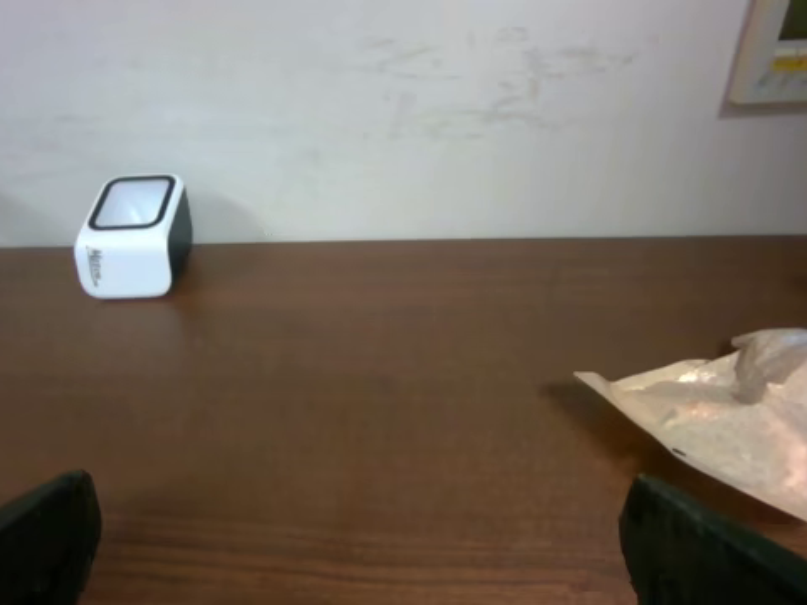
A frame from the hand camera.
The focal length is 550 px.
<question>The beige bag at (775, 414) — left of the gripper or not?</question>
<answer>No.</answer>
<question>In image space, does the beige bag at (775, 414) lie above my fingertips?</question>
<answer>Yes.</answer>
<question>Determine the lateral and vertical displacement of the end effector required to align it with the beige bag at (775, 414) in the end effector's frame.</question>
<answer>23.0 centimetres to the right, 11.0 centimetres down.</answer>
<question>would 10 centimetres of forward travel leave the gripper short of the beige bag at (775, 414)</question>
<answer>Yes.</answer>
